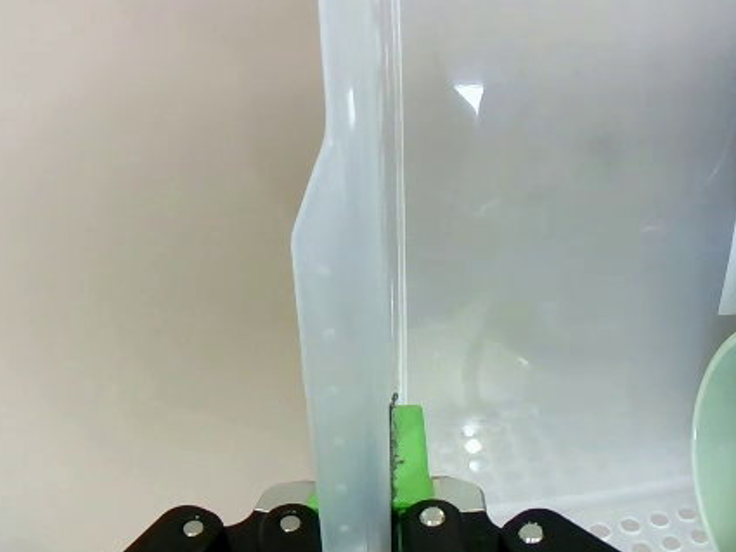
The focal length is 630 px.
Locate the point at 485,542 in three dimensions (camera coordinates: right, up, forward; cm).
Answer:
(2.1, -4.6, 10.1)

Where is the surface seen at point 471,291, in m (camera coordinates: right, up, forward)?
(0.037, -0.006, 0.223)

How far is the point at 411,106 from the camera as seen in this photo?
7.80 inches

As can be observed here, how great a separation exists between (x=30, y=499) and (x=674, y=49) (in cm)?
41.2

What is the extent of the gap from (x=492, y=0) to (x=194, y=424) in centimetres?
22.1

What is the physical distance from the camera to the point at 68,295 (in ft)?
0.88

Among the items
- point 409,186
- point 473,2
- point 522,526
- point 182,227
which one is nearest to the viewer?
point 522,526

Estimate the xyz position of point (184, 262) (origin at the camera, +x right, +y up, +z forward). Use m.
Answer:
(-0.074, 0.006, 0.247)

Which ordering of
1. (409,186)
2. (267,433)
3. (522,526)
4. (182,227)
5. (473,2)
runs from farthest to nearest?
(267,433) → (182,227) → (409,186) → (473,2) → (522,526)

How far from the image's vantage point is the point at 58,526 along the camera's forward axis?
34.5cm

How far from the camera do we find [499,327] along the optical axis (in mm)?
227

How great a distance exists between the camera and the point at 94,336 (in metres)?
0.27

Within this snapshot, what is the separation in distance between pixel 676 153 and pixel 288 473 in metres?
0.21

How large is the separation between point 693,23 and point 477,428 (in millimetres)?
171

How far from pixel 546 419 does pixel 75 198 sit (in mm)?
215

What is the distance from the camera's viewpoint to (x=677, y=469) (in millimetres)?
242

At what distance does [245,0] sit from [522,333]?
15.5 cm

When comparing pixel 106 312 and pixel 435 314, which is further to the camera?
pixel 106 312

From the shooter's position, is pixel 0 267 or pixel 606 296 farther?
pixel 0 267

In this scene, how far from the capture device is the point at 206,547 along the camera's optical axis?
0.312ft

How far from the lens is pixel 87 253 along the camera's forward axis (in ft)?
0.84

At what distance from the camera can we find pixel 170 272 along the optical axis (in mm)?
250

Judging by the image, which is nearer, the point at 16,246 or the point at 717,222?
the point at 717,222
